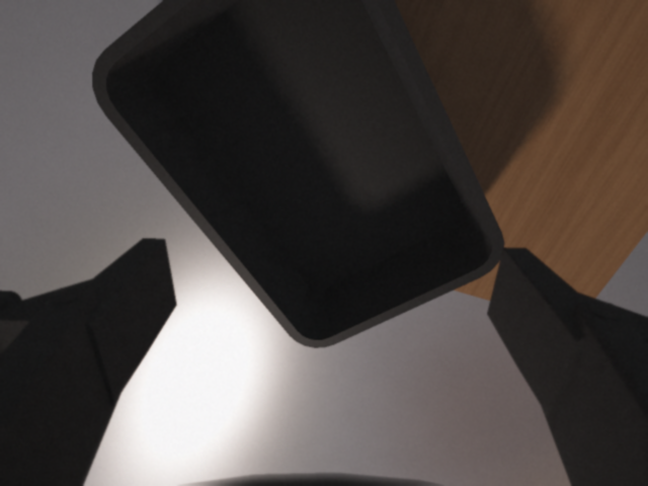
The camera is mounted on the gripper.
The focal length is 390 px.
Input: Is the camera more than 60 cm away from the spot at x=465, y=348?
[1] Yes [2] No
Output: [2]
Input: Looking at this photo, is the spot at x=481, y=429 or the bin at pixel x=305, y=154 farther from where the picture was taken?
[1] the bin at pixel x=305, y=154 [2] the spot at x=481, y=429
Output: [2]
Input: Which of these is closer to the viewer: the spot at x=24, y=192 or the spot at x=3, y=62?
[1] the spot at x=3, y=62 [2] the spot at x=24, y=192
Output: [1]
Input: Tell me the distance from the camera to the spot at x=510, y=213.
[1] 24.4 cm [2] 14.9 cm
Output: [1]
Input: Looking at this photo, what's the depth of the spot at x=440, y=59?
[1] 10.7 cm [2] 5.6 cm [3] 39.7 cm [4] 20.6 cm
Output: [4]
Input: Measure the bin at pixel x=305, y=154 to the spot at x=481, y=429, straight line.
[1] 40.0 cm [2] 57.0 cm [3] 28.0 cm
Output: [3]
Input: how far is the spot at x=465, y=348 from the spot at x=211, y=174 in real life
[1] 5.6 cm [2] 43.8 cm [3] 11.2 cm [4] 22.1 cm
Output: [4]
